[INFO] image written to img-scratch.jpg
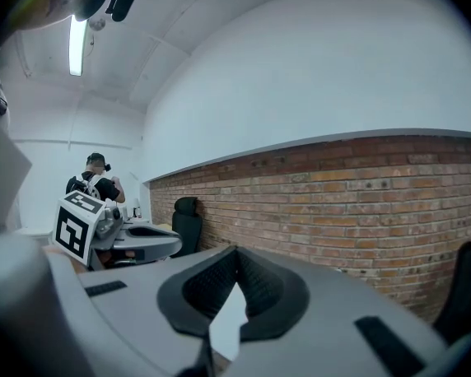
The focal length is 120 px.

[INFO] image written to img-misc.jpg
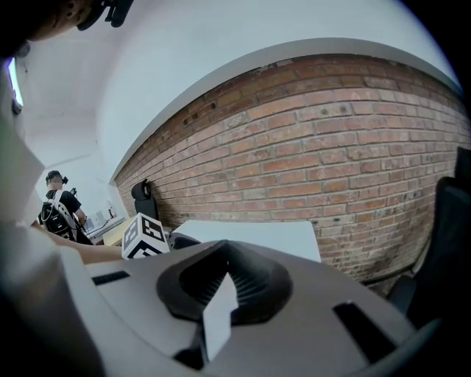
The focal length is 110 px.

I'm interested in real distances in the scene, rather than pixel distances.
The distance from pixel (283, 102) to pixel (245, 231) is 0.581 m.
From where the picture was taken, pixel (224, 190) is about 0.570 m away.
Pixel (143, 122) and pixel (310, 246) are 0.974 m apart.
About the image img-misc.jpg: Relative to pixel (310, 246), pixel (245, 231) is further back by 0.198 m.
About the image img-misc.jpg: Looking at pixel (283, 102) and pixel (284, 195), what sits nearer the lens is pixel (283, 102).
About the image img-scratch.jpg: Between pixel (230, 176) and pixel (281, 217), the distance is 0.448 m.
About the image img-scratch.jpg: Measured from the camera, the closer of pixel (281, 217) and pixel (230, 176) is pixel (281, 217).
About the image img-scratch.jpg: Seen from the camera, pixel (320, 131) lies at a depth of 0.425 m.
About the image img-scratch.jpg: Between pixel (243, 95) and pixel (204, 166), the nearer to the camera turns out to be pixel (243, 95).
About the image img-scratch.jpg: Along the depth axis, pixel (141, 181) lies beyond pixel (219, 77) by 1.285 m.
